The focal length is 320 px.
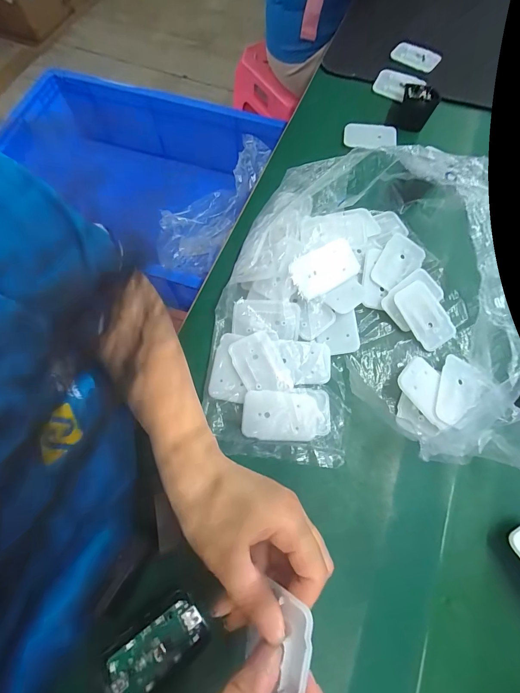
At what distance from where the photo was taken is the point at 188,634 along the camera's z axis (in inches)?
9.48

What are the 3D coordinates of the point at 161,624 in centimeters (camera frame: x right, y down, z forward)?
(-7.3, 20.6, 24.1)

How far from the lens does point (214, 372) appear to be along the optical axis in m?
0.32

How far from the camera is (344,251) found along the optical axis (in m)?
0.34

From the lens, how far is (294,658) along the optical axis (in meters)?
0.18

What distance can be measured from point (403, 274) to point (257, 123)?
0.47 metres

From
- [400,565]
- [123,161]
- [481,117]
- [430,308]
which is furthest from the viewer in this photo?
[123,161]

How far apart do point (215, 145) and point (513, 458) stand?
2.509ft

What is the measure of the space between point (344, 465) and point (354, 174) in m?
0.29

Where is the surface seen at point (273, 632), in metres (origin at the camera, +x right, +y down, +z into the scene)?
(0.008, 0.160, 0.181)

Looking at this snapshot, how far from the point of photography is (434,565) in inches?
10.97

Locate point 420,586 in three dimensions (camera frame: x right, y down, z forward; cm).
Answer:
(13.4, 20.1, 27.1)

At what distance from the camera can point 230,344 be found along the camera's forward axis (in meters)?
0.33

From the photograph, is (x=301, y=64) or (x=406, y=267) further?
(x=301, y=64)

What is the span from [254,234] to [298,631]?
0.34m

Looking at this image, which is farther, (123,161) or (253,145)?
(123,161)

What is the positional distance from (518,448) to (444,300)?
6.26 inches

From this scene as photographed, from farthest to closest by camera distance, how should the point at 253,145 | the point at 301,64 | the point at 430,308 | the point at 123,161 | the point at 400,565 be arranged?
the point at 123,161 → the point at 301,64 → the point at 253,145 → the point at 430,308 → the point at 400,565

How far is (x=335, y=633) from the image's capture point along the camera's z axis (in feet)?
0.89

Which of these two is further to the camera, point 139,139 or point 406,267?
point 139,139

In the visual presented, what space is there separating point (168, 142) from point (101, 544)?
804 millimetres

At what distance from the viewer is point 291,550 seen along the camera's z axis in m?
0.18

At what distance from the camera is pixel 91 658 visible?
0.22m
